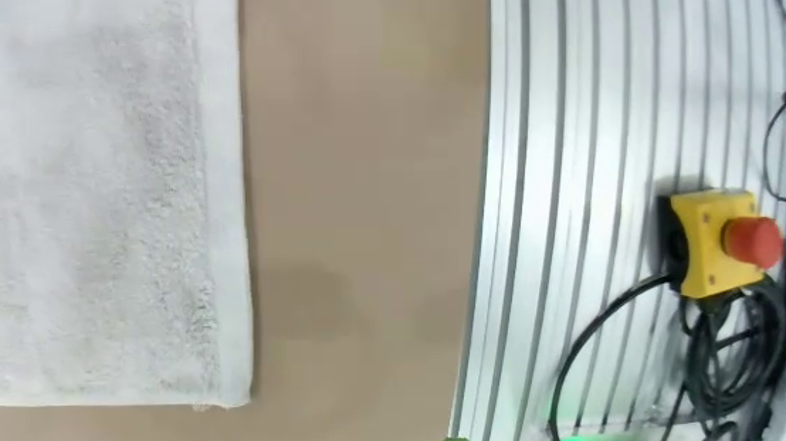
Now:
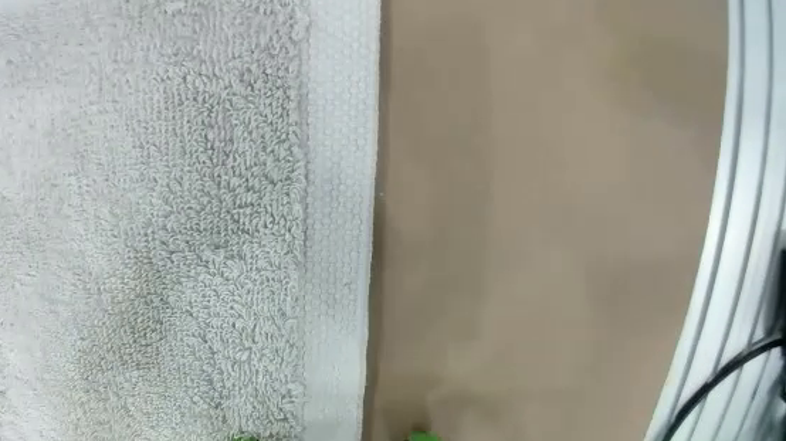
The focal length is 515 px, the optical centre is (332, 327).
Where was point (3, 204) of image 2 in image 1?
[30, 185]
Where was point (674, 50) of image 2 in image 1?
[432, 47]
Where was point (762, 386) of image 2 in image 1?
[660, 320]
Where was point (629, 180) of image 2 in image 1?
[404, 136]
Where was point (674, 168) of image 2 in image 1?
[439, 124]
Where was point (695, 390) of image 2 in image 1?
[588, 323]
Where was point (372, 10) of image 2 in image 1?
[233, 58]
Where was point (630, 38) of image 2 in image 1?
[397, 47]
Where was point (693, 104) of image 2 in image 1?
[450, 80]
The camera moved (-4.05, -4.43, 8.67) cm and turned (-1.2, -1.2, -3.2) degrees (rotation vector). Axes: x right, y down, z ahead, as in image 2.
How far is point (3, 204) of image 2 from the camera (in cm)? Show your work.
In image 1: (30, 185)
Lens distortion: too large to triangulate
Estimated depth ≈ 12.2 cm
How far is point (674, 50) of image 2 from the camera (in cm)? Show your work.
In image 1: (432, 47)
Lens distortion: too large to triangulate
Estimated depth ≈ 10.4 cm
